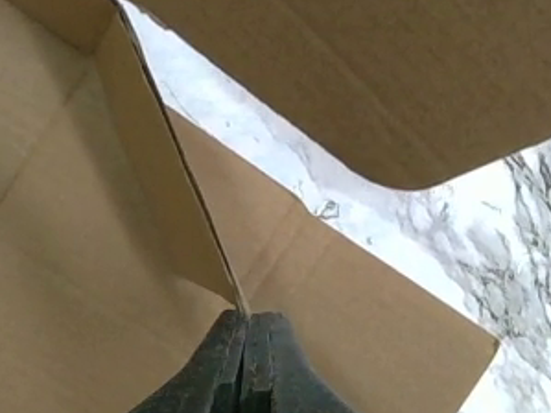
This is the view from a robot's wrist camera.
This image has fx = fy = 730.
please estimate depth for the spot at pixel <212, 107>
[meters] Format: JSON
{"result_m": 0.243}
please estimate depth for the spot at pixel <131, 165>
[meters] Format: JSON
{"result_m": 0.190}
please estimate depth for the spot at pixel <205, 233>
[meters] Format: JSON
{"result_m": 0.180}
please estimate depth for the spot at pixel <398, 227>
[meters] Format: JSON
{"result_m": 0.257}
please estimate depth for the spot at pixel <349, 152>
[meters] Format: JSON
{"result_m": 0.117}
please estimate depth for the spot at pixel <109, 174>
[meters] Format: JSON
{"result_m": 0.189}
